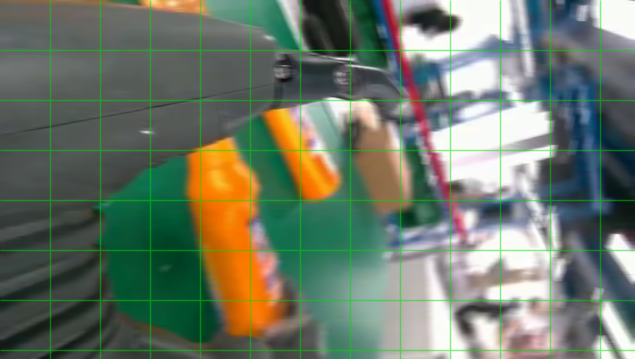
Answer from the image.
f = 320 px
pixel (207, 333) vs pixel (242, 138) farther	pixel (242, 138)
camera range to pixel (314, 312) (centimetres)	57
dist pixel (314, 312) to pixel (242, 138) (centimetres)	32
